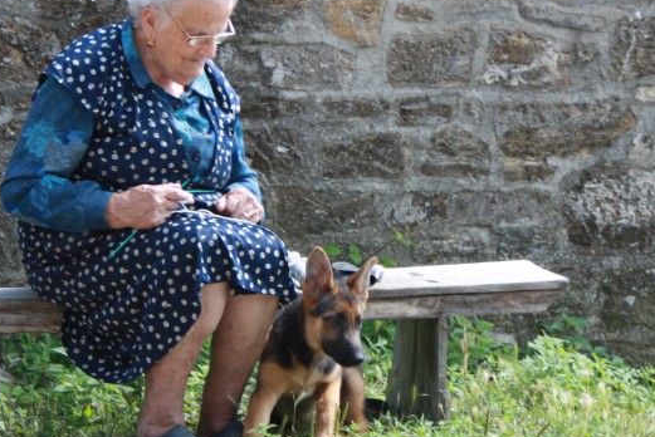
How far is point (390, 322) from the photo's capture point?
11.5m

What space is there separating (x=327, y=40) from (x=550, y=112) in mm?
921

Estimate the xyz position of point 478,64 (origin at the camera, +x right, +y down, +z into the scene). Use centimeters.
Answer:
(52, -53, 1131)

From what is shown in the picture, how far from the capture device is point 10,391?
980 cm

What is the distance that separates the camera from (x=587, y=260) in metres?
11.6

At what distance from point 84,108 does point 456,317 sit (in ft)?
8.92

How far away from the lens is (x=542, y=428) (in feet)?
30.9

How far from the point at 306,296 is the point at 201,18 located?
847 millimetres

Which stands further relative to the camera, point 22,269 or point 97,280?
point 22,269

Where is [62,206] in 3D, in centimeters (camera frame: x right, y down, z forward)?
(-67, -3, 836)

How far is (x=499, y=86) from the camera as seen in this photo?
37.3ft

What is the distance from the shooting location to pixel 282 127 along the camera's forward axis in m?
11.1

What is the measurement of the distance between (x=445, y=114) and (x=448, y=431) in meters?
2.22

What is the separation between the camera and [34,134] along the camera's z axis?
8525 mm

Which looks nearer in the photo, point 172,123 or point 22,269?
point 172,123

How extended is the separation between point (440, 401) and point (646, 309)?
86.8 inches

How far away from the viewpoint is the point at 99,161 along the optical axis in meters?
8.63

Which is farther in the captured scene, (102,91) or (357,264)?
(357,264)

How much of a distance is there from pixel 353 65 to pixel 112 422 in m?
2.21

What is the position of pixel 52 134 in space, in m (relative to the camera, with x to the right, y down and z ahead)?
(-0.71, -0.22, 8.51)

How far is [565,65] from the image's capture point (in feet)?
37.5
